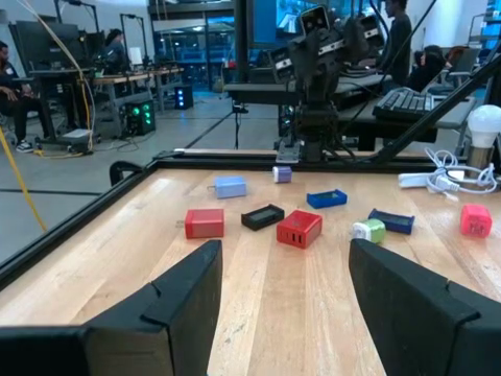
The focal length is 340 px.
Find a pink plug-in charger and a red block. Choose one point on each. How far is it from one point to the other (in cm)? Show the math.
Pink plug-in charger: at (476, 217), depth ≈ 46.9 cm
Red block: at (300, 228), depth ≈ 46.1 cm
Difference in the image plane ≈ 24.9 cm
Depth difference = 46.9 - 46.1 = 0.8 cm
Total distance = √(difference in the image plane² + depth difference²) = √(24.9² + 0.8²) = 24.9 cm
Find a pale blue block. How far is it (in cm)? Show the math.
Pixel: (231, 184)
Edges: (215, 187), (245, 187)
Apparent size = 245 - 215 = 30 px
Actual size ≈ 5.6 cm
Distance from the camera = focal length × actual size / apparent size = 340 × 5.6 / 30 = 63.5 cm
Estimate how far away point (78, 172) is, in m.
3.460
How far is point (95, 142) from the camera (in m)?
4.496
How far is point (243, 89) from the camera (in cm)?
122.1
